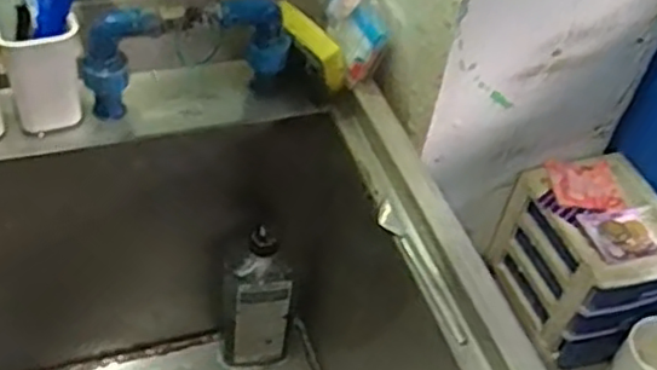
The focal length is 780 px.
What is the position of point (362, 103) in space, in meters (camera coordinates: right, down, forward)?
(0.036, -0.086, 0.822)

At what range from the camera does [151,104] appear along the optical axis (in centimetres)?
82.3

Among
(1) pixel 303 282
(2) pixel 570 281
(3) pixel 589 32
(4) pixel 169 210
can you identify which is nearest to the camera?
(3) pixel 589 32

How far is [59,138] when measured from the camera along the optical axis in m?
0.767

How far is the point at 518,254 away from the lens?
930 mm

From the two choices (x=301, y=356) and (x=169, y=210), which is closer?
(x=169, y=210)

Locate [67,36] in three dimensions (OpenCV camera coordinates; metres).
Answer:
(-0.240, -0.136, 0.711)

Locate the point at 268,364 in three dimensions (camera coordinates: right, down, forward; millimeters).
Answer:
(-82, 244, 1050)

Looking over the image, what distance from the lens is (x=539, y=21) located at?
0.730 m

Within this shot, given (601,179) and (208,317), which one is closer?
(601,179)

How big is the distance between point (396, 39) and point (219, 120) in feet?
0.658

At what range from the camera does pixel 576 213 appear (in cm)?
84.7

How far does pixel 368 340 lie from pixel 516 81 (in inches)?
18.10

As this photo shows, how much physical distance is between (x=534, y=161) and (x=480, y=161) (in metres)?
0.078

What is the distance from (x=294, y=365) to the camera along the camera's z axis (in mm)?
1060

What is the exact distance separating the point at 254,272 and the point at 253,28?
29.1 centimetres

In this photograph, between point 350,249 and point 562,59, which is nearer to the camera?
point 562,59

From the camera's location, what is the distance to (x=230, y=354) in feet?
3.416

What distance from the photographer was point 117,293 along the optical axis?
0.991 metres

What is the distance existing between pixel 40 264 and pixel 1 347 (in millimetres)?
140

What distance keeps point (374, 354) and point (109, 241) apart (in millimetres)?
395

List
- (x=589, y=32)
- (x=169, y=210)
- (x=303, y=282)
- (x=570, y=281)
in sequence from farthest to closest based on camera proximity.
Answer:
(x=303, y=282), (x=169, y=210), (x=570, y=281), (x=589, y=32)

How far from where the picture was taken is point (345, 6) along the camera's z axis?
0.823m
